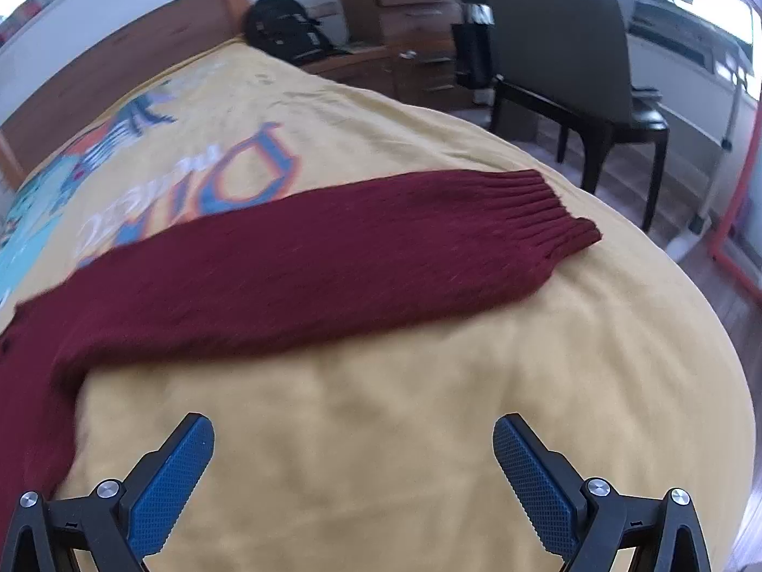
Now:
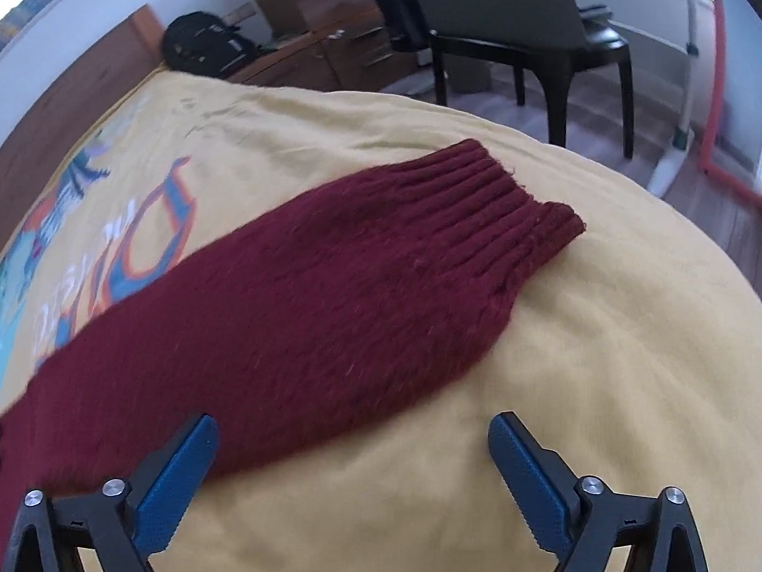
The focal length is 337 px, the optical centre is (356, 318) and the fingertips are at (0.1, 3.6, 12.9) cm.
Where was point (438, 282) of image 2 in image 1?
[510, 244]
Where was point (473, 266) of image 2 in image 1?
[532, 241]
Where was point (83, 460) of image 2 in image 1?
[155, 330]
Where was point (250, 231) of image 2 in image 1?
[363, 187]
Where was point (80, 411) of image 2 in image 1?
[159, 291]
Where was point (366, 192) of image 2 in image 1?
[461, 183]
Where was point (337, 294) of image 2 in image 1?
[440, 238]
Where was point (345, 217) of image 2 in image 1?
[445, 195]
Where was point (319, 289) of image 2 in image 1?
[427, 232]
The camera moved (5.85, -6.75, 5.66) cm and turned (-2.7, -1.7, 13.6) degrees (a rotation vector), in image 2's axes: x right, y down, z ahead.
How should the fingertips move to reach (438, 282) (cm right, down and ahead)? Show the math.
Match in image 1: (510, 244)
Lens distortion: too large to triangulate
Depth ≈ 15.0 cm
Right of the camera ≈ 3.8 cm
Down from the camera ≈ -1.7 cm
Offset = (right, down, depth) - fingertips = (3.8, -1.7, 15.0) - (0.1, 3.6, 12.9) = (3.7, -5.3, 2.1) cm
Would the fingertips close on that exact spot? no
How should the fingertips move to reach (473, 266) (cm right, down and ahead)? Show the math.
Match in image 1: (532, 241)
Lens distortion: too large to triangulate
Depth ≈ 14.7 cm
Right of the camera ≈ 5.4 cm
Down from the camera ≈ -2.4 cm
Offset = (right, down, depth) - fingertips = (5.4, -2.4, 14.7) - (0.1, 3.6, 12.9) = (5.3, -6.0, 1.8) cm
Would the fingertips close on that exact spot? no
